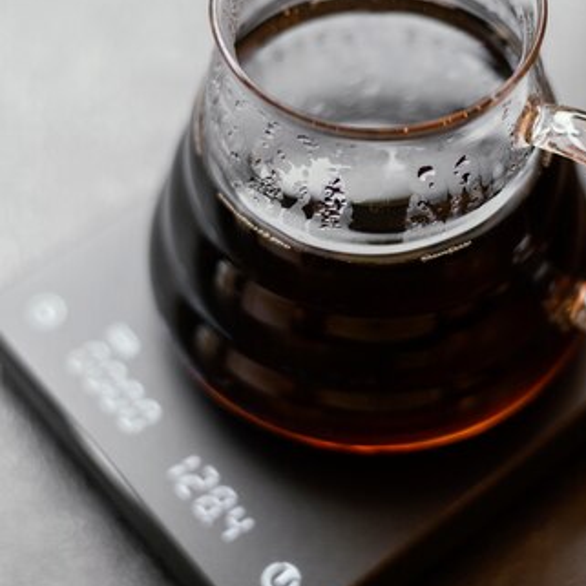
1. how long is the glowing number on display located at [210, 497]
Report lengths in m. Leave out the unit.
0.026
2. I want to know how far the jug rim located at [384, 130] is from the camera. Report lengths in m. Leave out the unit.
0.624
3. I want to know how far the dark coffee located at [356, 302] is from the glass coffee jug located at [393, 183]. Report lengths in m. Leave out the unit.
0.032
